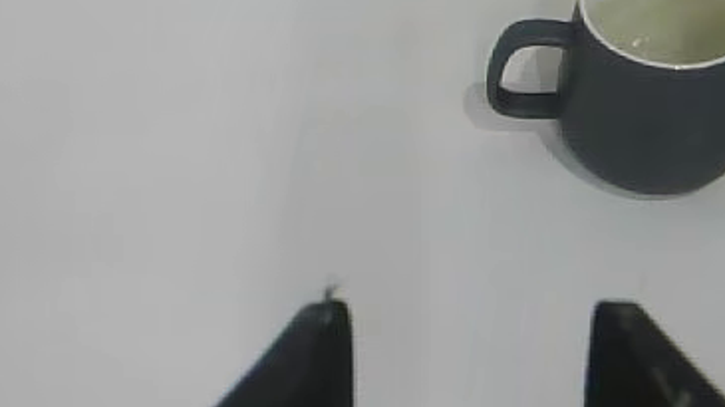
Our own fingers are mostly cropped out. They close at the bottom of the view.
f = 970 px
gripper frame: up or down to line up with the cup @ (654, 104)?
Down.
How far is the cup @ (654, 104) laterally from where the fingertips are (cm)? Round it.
8 cm right.
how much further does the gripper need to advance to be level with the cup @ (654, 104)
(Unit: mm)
273 mm.
